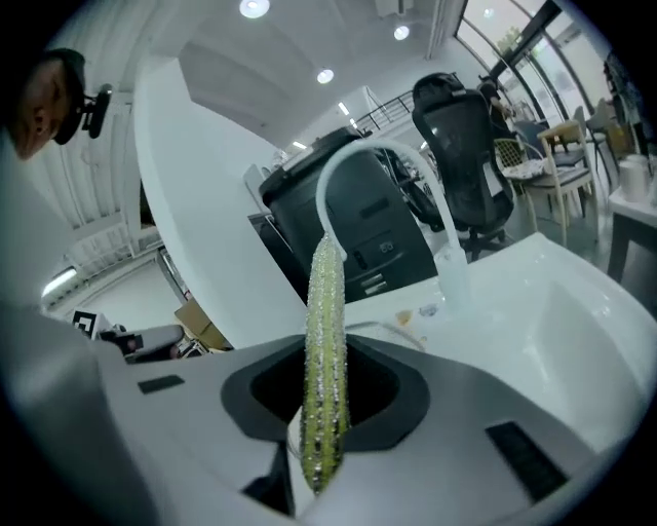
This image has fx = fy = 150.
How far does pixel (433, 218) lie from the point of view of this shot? approx. 84.1 cm
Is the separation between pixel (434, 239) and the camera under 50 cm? no
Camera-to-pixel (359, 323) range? approx. 36.8 cm
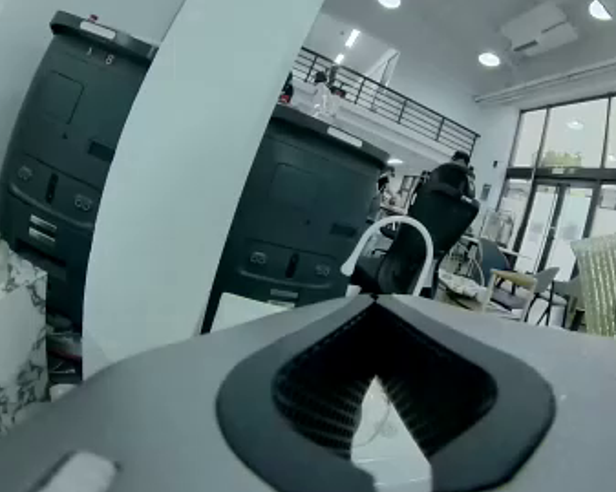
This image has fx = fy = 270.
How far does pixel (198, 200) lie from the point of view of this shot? approx. 47.6 cm
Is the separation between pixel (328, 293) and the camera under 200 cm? yes
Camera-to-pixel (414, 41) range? approx. 467.7 cm
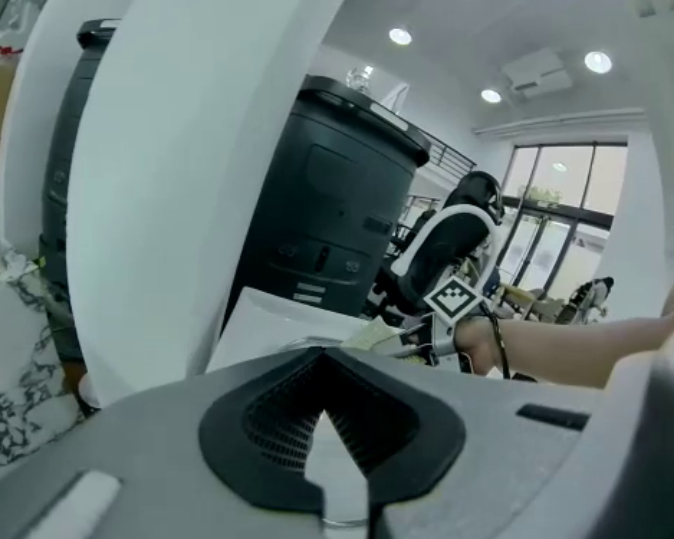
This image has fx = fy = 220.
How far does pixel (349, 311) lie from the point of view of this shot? approx. 85.0 cm
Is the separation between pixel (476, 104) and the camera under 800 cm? yes
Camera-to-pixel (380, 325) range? approx. 39.0 cm
